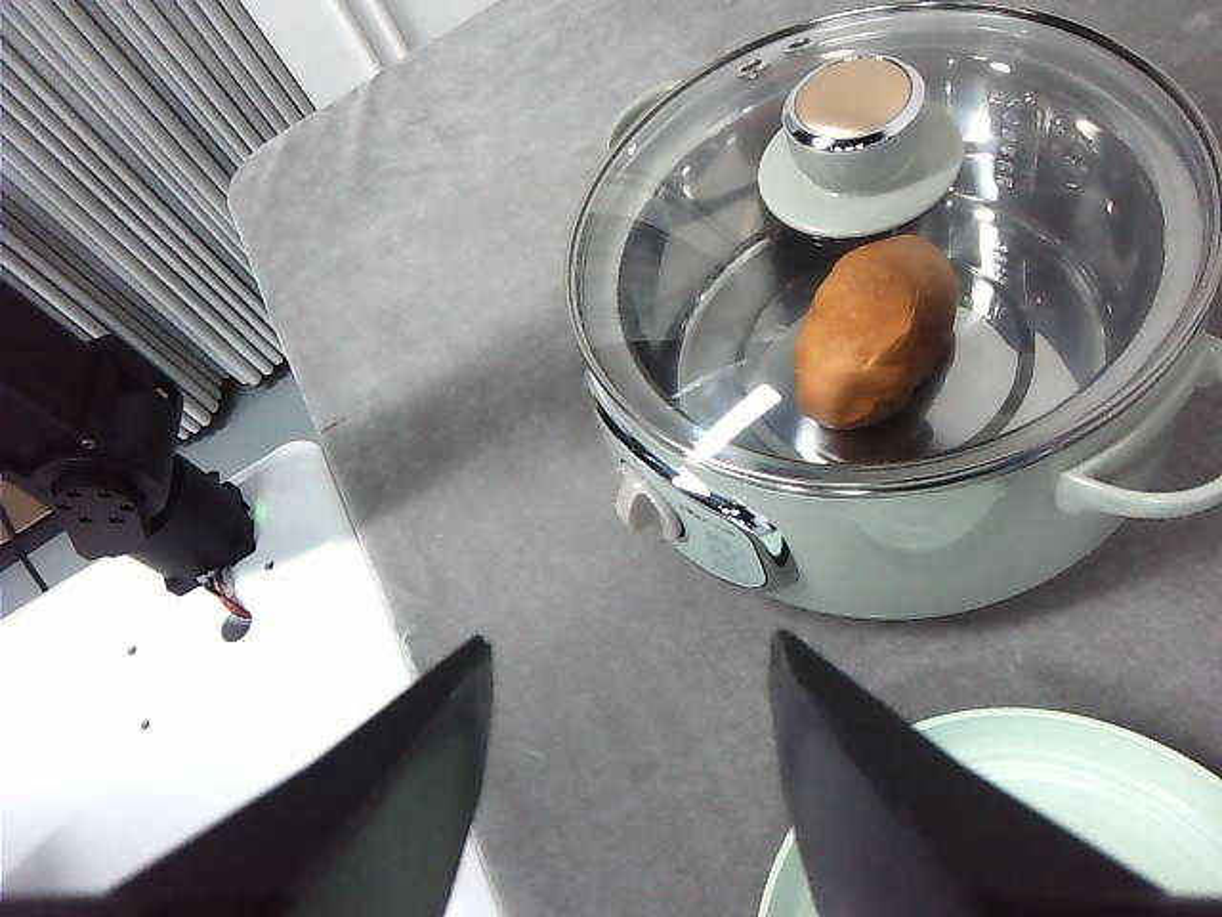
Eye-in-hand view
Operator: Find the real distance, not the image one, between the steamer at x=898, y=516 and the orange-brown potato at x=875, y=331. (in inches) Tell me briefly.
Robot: Just about 3.7 in.
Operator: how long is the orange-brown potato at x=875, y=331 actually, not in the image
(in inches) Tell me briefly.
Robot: Roughly 3.5 in.
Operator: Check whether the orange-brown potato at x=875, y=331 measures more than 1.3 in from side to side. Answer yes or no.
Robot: yes
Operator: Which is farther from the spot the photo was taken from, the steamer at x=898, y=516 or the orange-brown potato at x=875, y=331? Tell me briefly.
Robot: That's the orange-brown potato.
